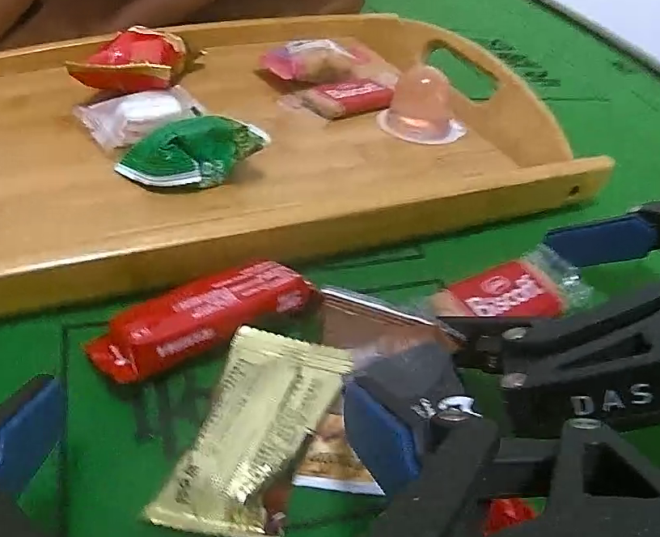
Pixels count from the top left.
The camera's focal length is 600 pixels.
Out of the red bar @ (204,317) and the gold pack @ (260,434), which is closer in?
the gold pack

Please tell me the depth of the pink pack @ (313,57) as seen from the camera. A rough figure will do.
about 37 centimeters

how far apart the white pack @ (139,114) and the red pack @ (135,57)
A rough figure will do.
about 5 centimeters

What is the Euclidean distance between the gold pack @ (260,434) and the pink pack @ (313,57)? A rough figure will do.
about 27 centimeters

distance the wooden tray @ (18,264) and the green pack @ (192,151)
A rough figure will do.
about 10 centimeters

